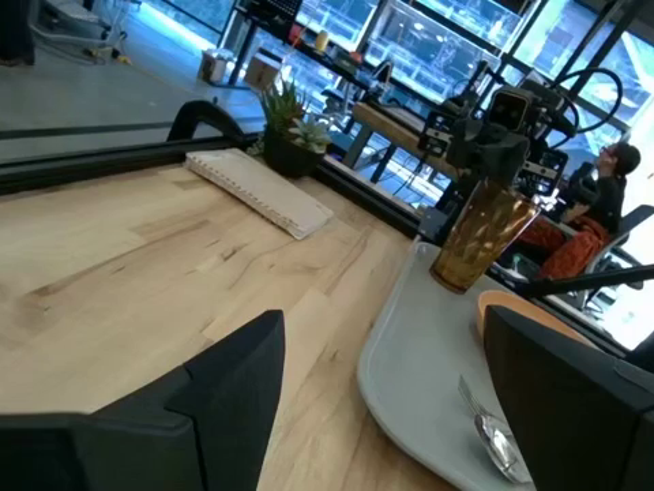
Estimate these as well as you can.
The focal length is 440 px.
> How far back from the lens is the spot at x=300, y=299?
432 mm
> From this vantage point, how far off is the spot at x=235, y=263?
430 mm
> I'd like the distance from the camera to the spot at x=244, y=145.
709 mm
